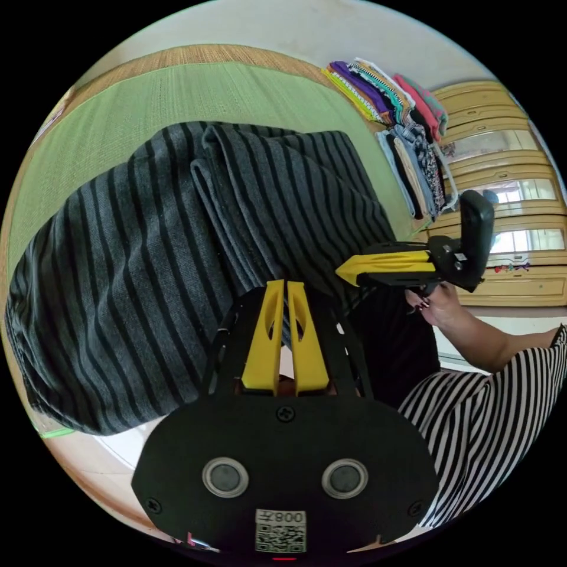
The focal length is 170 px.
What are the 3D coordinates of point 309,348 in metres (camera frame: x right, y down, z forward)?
(0.011, 0.028, 0.076)

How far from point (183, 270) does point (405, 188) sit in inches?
30.11

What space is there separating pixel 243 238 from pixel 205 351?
0.124 meters

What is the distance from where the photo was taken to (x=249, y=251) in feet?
0.541

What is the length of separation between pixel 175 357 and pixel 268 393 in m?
0.133

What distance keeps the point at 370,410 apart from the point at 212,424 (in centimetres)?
5.5

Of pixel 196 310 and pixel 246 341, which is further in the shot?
pixel 196 310

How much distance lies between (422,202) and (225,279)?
73.4 cm

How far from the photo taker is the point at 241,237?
6.36 inches

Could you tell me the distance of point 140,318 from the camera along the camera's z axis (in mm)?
123

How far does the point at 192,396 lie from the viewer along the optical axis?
132 mm

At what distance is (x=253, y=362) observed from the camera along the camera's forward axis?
0.070m

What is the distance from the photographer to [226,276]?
0.168m

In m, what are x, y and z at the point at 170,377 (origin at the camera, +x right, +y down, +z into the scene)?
(-0.118, 0.089, 0.129)

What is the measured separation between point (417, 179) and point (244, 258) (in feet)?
2.317

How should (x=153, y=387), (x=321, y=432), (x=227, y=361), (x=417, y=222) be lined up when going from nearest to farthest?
(x=321, y=432) < (x=227, y=361) < (x=153, y=387) < (x=417, y=222)

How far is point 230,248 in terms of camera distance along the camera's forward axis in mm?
163

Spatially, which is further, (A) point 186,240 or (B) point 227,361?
(A) point 186,240

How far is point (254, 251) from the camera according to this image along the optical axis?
168 mm

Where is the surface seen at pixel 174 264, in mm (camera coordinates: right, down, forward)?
(-113, -25, 143)

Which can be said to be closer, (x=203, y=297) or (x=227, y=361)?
(x=227, y=361)

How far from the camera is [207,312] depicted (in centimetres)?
15.8

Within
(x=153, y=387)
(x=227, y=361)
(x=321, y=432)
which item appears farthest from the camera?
(x=153, y=387)
